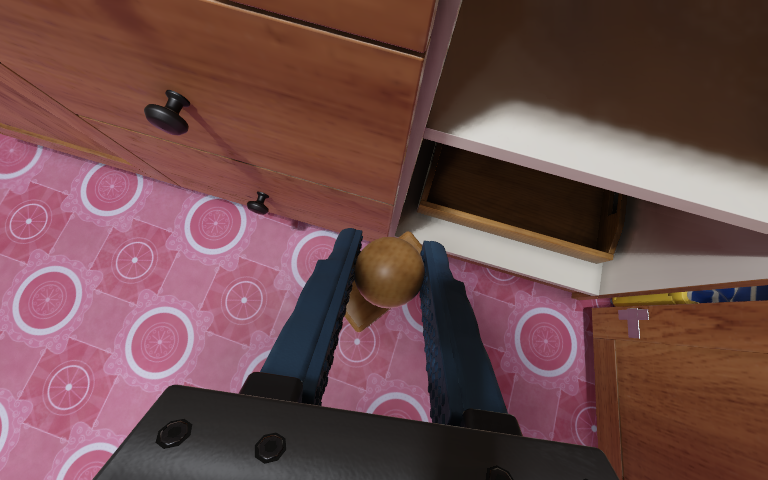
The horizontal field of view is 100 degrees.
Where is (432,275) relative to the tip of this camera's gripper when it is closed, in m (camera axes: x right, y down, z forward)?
(0.016, 0.010, -0.036)

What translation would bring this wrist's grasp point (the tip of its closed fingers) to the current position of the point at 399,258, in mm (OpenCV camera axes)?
(3, 3, -36)

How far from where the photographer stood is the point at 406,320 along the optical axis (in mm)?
667

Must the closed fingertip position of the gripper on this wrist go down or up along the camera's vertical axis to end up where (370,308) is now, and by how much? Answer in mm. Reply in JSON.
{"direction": "down", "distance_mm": 34}

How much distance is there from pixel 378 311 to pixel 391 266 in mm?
64

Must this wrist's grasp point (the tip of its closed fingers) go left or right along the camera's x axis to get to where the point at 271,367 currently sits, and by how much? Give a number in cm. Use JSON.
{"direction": "left", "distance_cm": 3.0}

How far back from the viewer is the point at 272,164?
38.4cm

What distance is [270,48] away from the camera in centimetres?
19.8

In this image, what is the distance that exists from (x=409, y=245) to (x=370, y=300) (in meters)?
0.03

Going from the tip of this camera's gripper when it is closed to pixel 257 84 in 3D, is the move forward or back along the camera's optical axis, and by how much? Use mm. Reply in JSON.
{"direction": "forward", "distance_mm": 70}

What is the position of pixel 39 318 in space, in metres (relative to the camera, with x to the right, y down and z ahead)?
(-0.684, 0.156, 0.641)

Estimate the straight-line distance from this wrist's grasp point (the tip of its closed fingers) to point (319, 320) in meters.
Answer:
0.08

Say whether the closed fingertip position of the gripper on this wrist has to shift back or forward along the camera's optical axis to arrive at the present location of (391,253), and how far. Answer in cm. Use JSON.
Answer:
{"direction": "back", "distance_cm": 3.6}

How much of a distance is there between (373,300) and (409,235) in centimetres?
6.8

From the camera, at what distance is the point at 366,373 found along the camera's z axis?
64.0 cm

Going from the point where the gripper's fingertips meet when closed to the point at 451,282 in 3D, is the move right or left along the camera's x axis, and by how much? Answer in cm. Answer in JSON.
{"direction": "right", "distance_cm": 2.3}

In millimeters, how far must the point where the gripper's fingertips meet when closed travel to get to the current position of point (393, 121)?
112

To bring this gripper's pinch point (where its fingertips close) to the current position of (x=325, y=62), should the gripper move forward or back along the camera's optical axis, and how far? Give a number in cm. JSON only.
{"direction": "forward", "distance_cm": 2.8}

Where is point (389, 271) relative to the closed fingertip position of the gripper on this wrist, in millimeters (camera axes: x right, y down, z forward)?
(-1, 8, -40)

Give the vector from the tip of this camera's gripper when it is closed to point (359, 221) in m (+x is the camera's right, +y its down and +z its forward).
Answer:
(-0.042, -0.034, 0.345)
